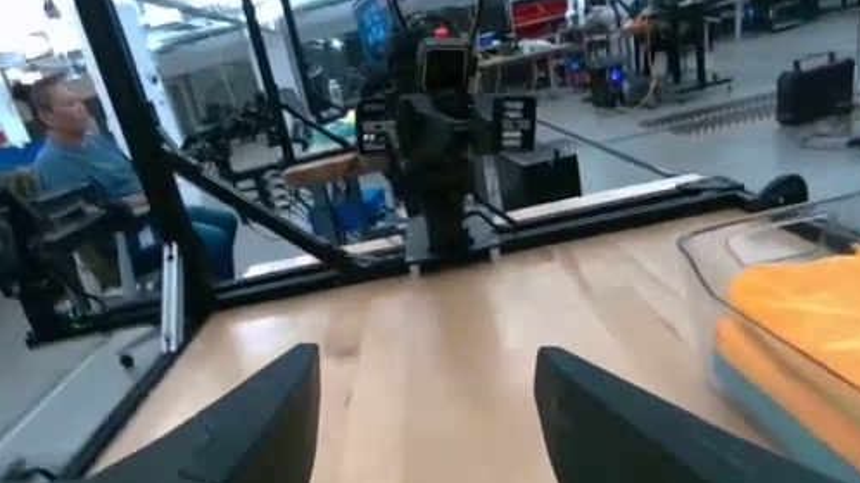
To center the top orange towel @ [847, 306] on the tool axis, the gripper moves 23.9 cm to the right and 6.3 cm down.
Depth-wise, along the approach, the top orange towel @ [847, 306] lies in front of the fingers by 18.3 cm.
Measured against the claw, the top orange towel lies right.
